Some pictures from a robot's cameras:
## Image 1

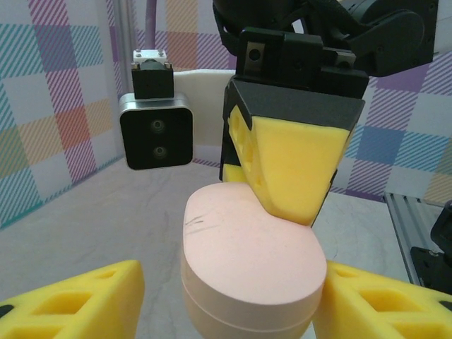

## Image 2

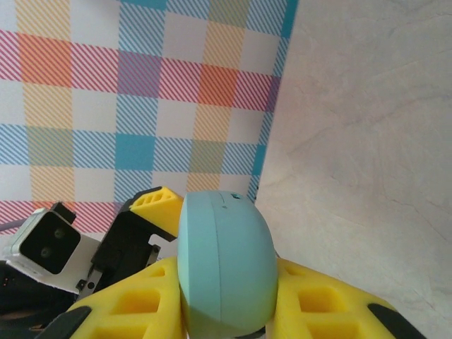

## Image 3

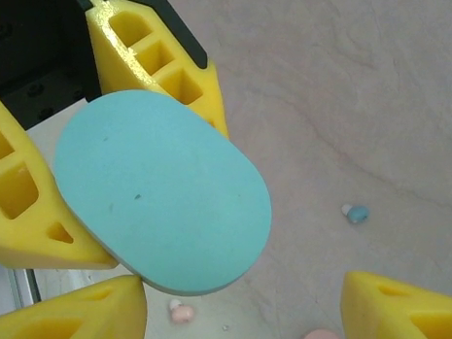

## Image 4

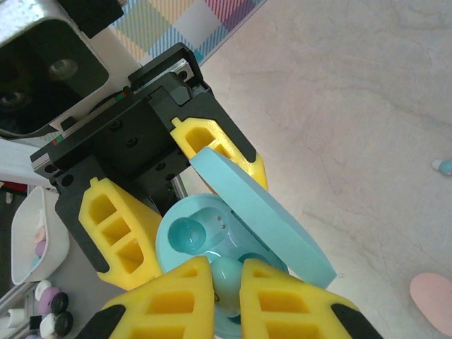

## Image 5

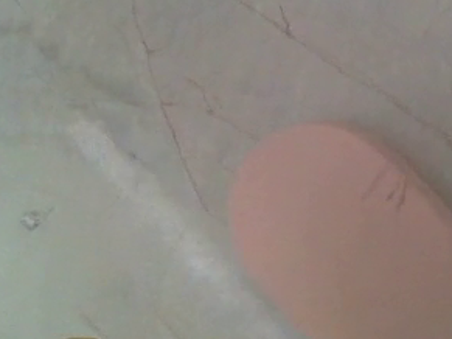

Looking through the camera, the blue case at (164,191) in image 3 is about 9.2 centimeters away.
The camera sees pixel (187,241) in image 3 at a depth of 8.9 centimeters.
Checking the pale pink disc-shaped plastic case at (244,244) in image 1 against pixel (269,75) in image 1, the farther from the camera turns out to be pixel (269,75) in image 1.
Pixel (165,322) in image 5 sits 17.2 centimeters from the camera.
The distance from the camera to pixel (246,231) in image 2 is 7.8 centimeters.
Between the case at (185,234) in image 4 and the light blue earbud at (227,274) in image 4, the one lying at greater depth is the case.
